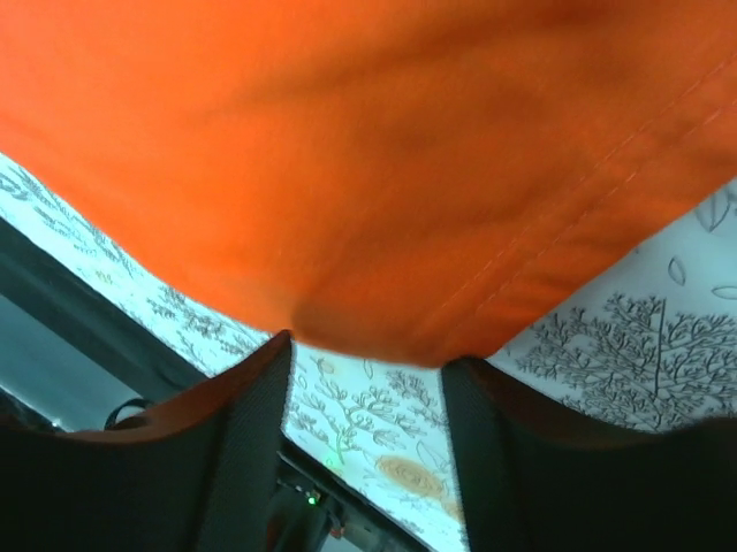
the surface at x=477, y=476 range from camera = 98 mm
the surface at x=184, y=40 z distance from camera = 113 mm
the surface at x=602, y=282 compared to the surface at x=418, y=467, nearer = The surface at x=602, y=282
